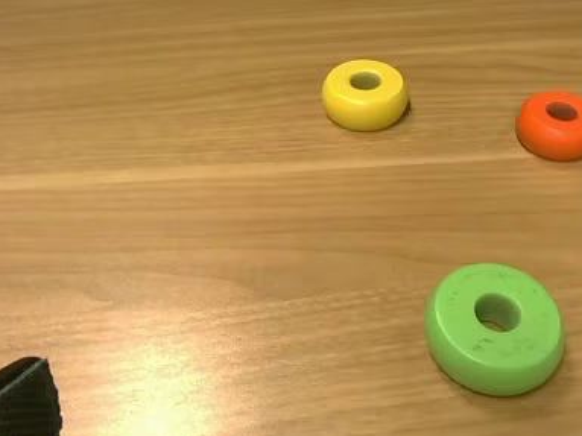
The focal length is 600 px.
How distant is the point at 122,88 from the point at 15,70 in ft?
0.25

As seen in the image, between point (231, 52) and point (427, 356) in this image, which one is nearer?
point (427, 356)

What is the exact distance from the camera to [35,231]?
0.950 ft

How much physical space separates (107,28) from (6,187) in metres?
0.16

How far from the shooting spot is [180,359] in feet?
0.78

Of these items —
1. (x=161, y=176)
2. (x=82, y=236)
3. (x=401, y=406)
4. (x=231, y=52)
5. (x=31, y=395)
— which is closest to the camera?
(x=31, y=395)

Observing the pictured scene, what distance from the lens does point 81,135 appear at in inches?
13.28

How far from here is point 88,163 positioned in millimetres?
322

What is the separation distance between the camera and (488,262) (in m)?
0.26

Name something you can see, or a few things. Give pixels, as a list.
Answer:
- light green ring [496,330]

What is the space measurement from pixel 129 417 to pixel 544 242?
0.19 meters

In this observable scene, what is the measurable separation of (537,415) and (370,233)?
4.16 inches

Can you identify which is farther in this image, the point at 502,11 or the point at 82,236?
the point at 502,11

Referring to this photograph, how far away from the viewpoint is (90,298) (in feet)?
0.86

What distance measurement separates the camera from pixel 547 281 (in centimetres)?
25.4

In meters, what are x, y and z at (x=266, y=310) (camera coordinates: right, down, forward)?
(-0.010, 0.039, 0.252)

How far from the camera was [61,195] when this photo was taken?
1.004 feet

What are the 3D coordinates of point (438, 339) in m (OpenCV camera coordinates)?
(0.055, 0.045, 0.220)
